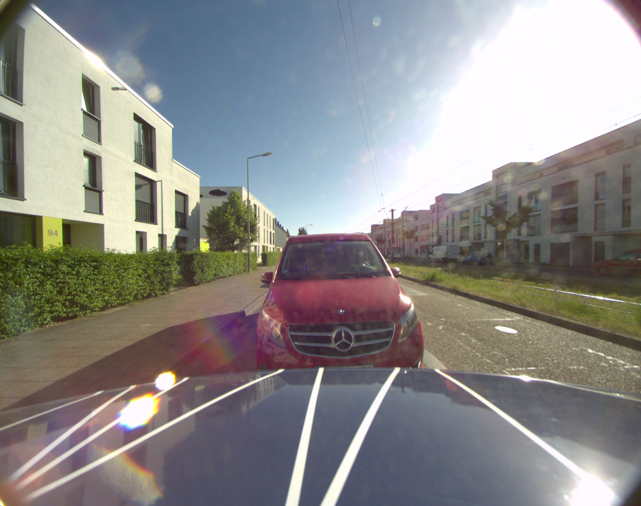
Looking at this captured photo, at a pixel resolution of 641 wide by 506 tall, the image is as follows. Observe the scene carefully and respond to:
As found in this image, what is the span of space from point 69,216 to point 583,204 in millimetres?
36814

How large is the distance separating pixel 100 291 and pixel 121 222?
6.29 m

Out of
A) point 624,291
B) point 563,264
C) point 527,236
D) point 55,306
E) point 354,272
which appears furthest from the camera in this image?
point 527,236

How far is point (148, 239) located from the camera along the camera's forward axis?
11.6 meters

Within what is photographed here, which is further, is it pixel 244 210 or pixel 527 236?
pixel 527 236

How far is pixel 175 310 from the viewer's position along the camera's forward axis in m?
6.27

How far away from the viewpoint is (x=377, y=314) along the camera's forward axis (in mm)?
2338

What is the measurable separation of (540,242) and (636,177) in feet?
29.8

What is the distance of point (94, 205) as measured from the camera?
8.93 metres

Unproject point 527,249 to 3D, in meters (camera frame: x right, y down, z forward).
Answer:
(26.34, -0.82, 28.85)

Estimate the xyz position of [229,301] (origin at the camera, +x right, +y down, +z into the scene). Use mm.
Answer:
(-3073, 1528, 7529)

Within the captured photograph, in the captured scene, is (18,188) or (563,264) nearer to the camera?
(18,188)

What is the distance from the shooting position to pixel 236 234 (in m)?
16.3

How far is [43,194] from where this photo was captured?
23.6 feet

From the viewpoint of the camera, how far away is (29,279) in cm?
404

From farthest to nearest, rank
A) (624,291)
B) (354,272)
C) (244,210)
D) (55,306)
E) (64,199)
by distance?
(244,210), (624,291), (64,199), (55,306), (354,272)

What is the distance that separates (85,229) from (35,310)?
6952mm

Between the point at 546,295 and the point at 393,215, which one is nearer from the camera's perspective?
the point at 546,295

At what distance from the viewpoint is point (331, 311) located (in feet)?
7.80

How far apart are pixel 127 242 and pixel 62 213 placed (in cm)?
276

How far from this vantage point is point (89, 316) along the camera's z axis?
5.15m

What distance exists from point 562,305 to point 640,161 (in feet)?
77.8

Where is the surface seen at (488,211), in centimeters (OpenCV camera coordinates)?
(2480, -654, 3347)
